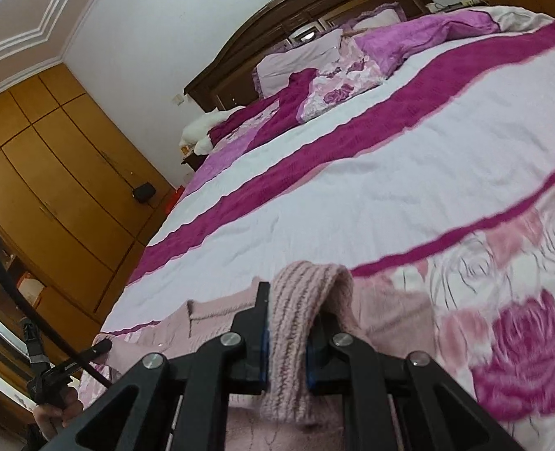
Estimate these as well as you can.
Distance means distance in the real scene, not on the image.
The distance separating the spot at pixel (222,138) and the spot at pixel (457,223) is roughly 162 centimeters.
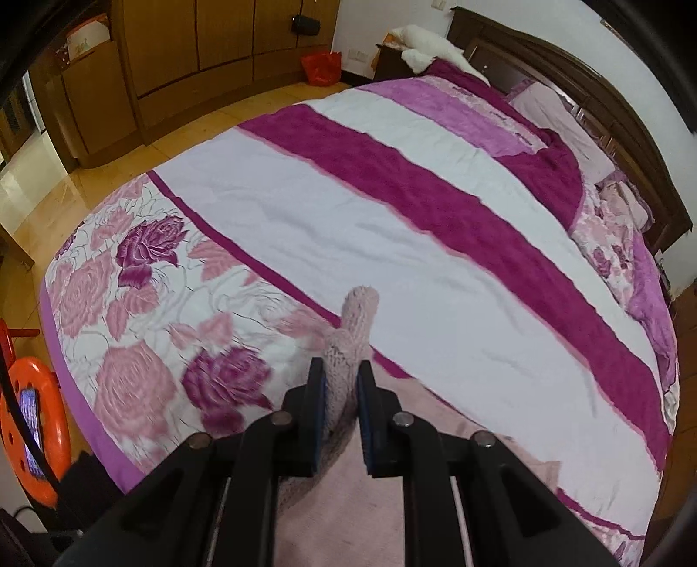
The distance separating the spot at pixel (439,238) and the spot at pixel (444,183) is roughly 17 centimeters.
